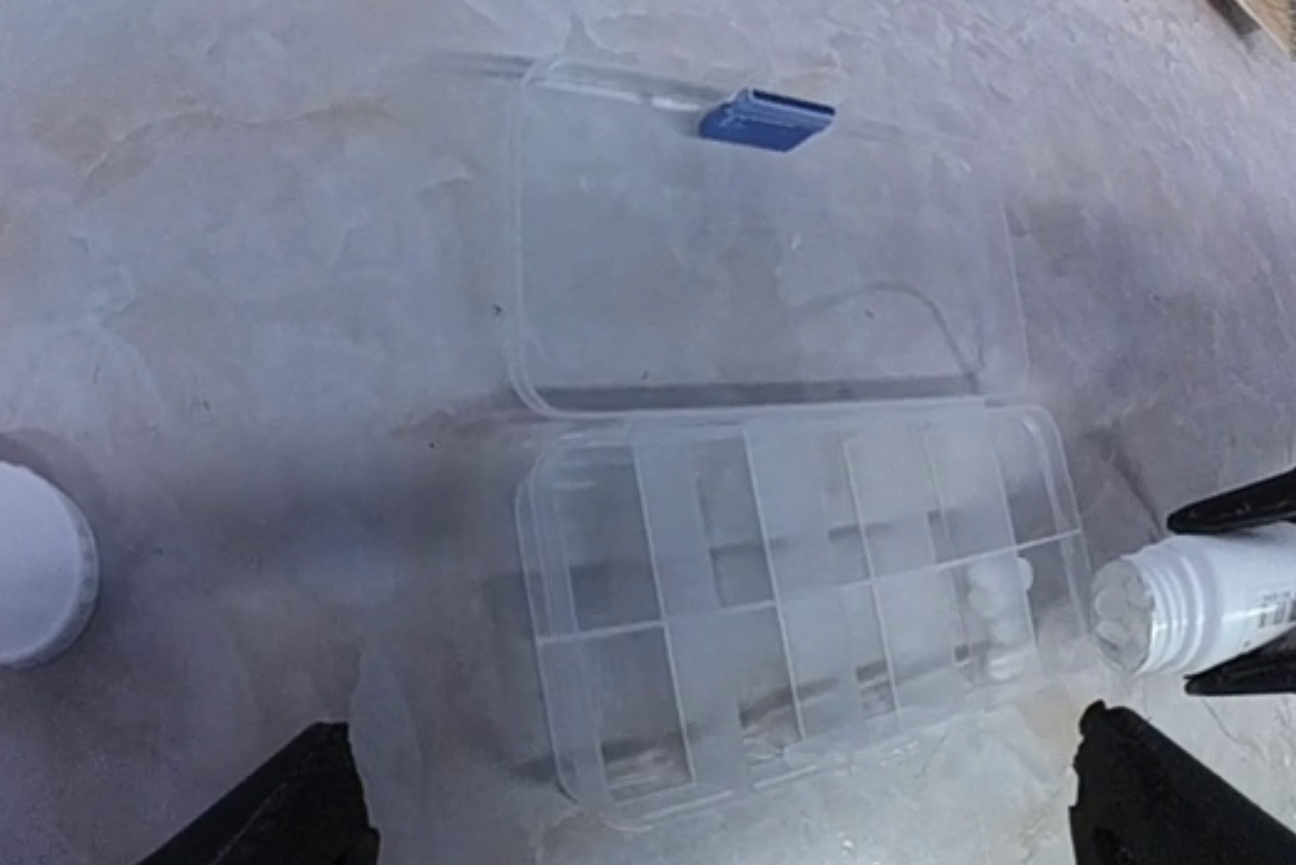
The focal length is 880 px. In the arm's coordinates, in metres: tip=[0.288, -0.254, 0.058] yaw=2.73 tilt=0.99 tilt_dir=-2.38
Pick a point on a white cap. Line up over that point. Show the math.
White cap: at (3, 548)
Going straight down, the gripper lands at: (563, 756)
Error right in the picture ≈ -0.092 m
Error up in the picture ≈ 0.021 m
Picture right, in the arm's axes = (cos(yaw), sin(yaw)) = (cos(2.73), sin(2.73)) = (-0.916, 0.400)
Picture up, in the arm's axes = (-sin(yaw), cos(yaw)) = (-0.400, -0.916)
Move = error right × picture right + error up × picture up = -0.092 × (-0.916, 0.400) + 0.021 × (-0.400, -0.916) = (0.076, -0.056) m
Goal = tip + move = (0.288, -0.254) + (0.076, -0.056) = (0.364, -0.310) m
Distance to move = √(0.076² + (-0.056)²) = 0.094 m
Already lined up (within 0.02 m)? 0.094 ≥ 0.02, so no
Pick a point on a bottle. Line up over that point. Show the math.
Bottle: at (1183, 605)
Going straight down, the gripper lands at: (563, 756)
Error right in the picture ≈ 0.114 m
Error up in the picture ≈ 0.021 m
Picture right, in the arm's axes = (cos(yaw), sin(yaw)) = (cos(2.73), sin(2.73)) = (-0.916, 0.400)
Picture up, in the arm's axes = (-sin(yaw), cos(yaw)) = (-0.400, -0.916)
Move = error right × picture right + error up × picture up = 0.114 × (-0.916, 0.400) + 0.021 × (-0.400, -0.916) = (-0.113, 0.026) m
Goal = tip + move = (0.288, -0.254) + (-0.113, 0.026) = (0.175, -0.228) m
Distance to move = √((-0.113)² + 0.026²) = 0.116 m
Already lined up (within 0.02 m)? 0.116 ≥ 0.02, so no
